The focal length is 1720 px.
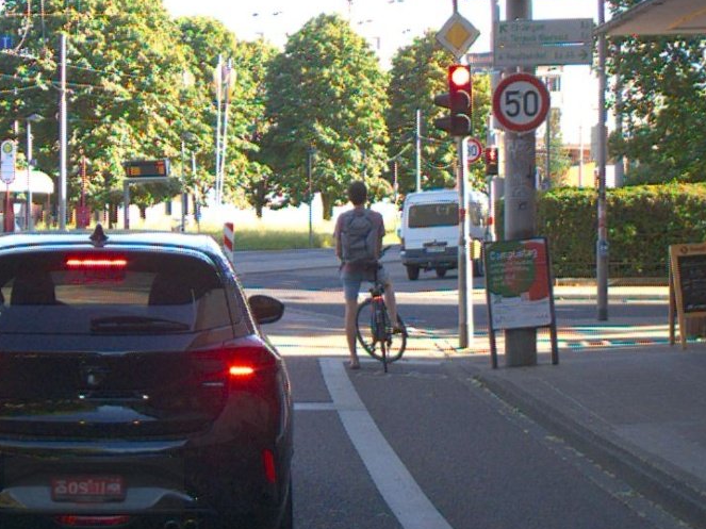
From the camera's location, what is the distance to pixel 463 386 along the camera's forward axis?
16011 mm

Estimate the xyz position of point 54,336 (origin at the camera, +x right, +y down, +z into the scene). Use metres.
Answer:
(-1.23, 0.29, 7.01)

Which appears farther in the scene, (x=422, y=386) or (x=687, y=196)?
(x=687, y=196)

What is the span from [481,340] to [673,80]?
20.6 metres

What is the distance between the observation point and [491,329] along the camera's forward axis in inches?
956

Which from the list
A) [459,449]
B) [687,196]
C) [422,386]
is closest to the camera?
[459,449]

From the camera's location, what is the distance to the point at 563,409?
43.3 ft

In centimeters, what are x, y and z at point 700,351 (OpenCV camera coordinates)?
(350, 84, 1800)

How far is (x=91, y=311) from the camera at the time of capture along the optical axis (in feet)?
22.7

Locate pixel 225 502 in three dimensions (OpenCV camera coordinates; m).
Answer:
(-0.52, 0.92, 6.95)

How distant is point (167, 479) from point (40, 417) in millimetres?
557

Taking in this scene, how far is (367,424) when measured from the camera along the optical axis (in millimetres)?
12974

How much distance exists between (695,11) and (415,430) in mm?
6463

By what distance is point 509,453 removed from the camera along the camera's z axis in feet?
37.5

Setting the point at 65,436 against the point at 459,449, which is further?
the point at 459,449

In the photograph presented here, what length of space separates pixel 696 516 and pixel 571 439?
124 inches

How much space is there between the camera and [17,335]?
6.96 meters

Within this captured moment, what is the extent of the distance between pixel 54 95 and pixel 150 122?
16.8 feet

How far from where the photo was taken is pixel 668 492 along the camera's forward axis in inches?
384

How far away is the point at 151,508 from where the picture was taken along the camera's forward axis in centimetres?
679

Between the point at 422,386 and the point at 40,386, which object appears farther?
the point at 422,386

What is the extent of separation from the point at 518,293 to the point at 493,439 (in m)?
23.1

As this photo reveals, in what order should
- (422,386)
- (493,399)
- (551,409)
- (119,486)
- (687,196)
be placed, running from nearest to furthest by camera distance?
(119,486)
(551,409)
(493,399)
(422,386)
(687,196)
